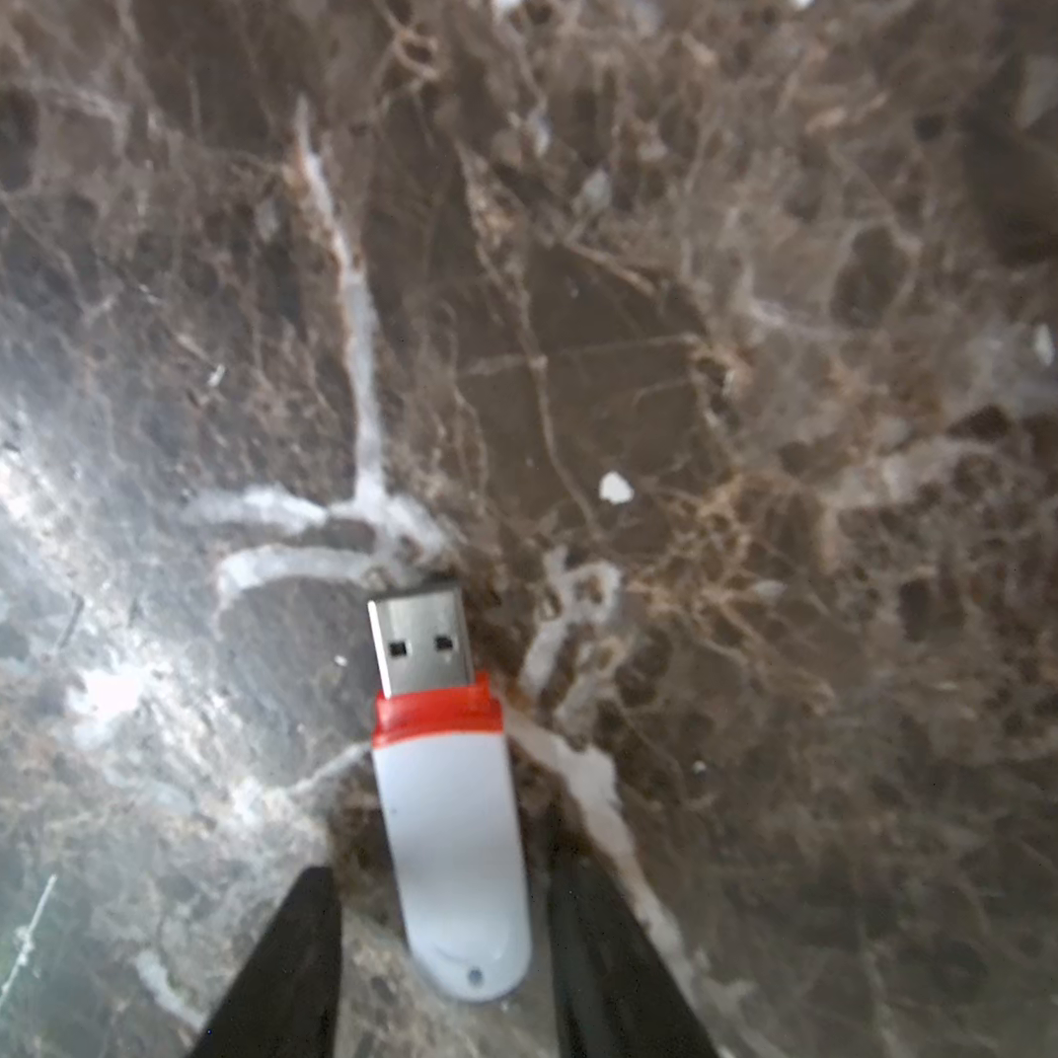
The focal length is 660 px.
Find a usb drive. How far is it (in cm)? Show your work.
Position in the image: (442, 759)
Opposite edges: (414, 591), (479, 1001)
Size in pixels = √((479 - 414)² + (1001 - 591)²) = 415 px
Real size ≈ 5.6 cm
Depth = focal length · real size / size in pixels = 660 · 5.6 / 415 = 8.9 cm
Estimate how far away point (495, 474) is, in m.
0.09
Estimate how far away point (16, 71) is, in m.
0.08
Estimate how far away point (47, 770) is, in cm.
9.9
